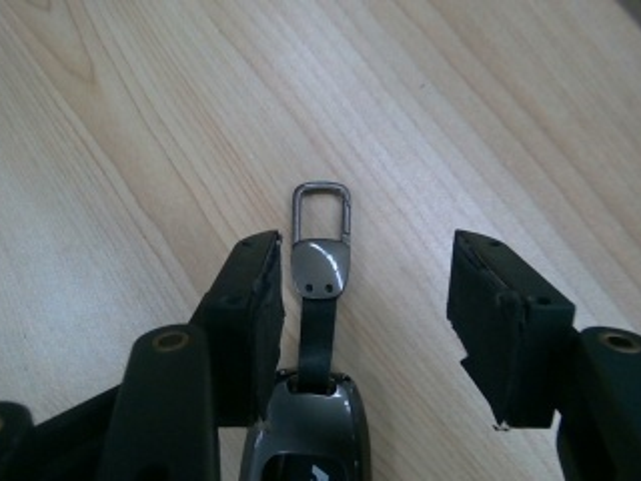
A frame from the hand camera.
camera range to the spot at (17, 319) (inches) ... 6.3
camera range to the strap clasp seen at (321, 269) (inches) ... 5.9
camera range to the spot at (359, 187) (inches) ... 6.4
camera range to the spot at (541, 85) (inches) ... 6.6
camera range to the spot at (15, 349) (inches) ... 6.3
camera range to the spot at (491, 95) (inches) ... 6.6
